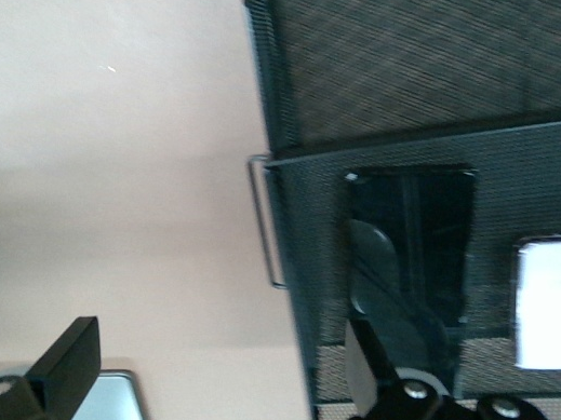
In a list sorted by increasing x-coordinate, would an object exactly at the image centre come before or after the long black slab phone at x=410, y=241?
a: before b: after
a
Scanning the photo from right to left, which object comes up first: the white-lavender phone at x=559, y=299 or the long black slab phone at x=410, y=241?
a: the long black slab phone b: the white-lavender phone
b
